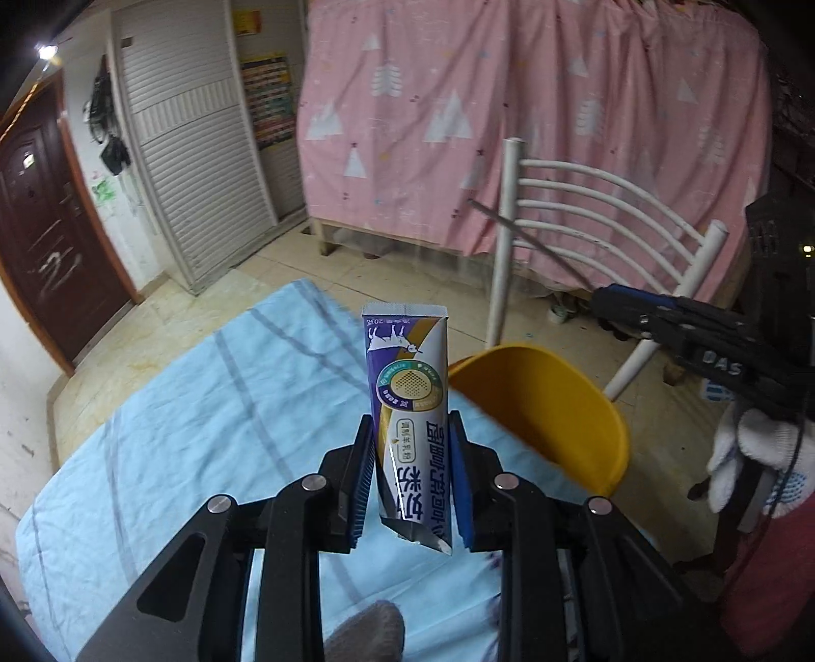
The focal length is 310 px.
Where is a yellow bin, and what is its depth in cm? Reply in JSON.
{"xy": [539, 396], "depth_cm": 41.4}
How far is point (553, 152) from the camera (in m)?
0.882
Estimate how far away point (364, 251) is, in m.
1.634
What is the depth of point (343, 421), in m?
0.200
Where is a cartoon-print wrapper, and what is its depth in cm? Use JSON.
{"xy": [408, 479], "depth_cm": 9.8}
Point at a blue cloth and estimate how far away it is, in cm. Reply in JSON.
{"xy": [247, 412], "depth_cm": 20.6}
